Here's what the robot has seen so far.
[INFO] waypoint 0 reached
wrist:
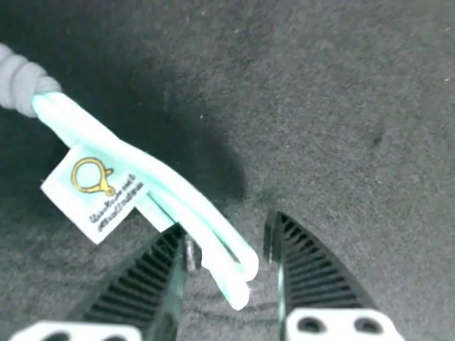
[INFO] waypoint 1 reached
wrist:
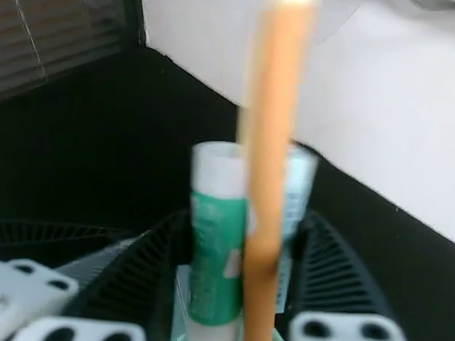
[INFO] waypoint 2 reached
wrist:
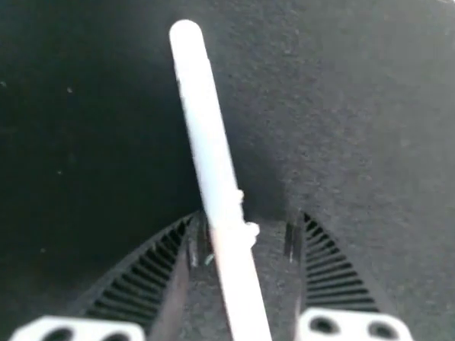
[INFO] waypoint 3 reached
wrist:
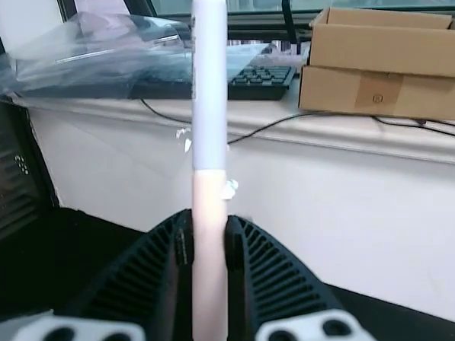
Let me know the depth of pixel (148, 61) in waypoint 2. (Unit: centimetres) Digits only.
15.3
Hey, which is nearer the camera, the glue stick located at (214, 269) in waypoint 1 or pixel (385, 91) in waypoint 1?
glue stick located at (214, 269) in waypoint 1
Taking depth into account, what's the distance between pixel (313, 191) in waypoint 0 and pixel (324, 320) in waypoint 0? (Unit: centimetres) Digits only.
9.0
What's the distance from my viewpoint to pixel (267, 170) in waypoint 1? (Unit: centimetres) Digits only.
10.1
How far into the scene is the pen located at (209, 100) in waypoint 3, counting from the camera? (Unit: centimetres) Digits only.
13.5
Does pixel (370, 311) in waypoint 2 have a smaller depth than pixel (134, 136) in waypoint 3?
yes
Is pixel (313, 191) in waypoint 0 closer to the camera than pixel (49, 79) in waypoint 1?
yes
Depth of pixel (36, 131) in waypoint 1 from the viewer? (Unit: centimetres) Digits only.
51.0
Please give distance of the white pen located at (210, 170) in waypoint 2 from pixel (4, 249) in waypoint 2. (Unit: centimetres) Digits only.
8.4
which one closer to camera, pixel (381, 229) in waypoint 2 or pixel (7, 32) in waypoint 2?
pixel (7, 32) in waypoint 2
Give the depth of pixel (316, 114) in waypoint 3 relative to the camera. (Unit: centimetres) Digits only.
44.0
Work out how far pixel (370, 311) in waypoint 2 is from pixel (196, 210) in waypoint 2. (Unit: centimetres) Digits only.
8.5
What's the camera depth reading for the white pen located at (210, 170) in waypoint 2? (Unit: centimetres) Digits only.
13.4
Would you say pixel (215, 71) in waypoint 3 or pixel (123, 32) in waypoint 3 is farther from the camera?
pixel (123, 32) in waypoint 3
